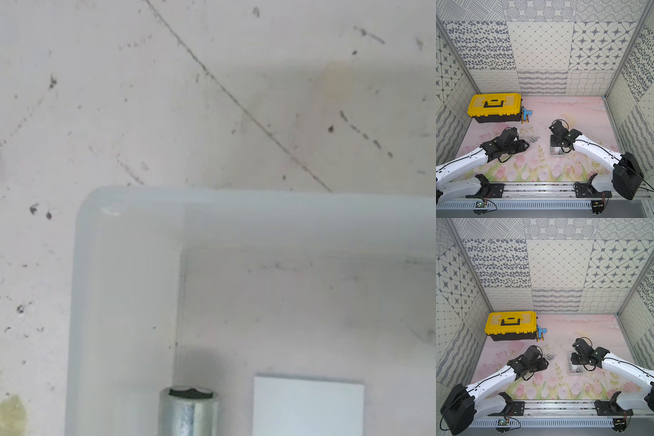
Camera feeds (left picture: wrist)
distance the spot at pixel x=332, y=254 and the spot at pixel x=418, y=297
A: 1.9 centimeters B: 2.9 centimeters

B: 2.9 centimeters

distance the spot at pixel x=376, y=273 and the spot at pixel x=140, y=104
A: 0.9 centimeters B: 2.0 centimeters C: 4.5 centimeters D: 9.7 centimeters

D: 9.7 centimeters

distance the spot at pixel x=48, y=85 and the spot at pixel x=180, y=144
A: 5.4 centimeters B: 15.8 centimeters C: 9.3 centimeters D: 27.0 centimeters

A: 5.4 centimeters

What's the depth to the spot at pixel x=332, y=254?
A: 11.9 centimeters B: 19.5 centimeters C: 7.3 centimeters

B: 19.5 centimeters

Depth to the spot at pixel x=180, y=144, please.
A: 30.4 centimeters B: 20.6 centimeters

B: 20.6 centimeters

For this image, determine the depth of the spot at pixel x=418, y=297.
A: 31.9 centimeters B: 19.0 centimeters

B: 19.0 centimeters

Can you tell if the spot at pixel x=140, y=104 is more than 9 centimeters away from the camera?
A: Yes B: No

A: Yes

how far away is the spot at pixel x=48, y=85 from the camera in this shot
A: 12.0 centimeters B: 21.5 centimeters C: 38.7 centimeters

B: 21.5 centimeters

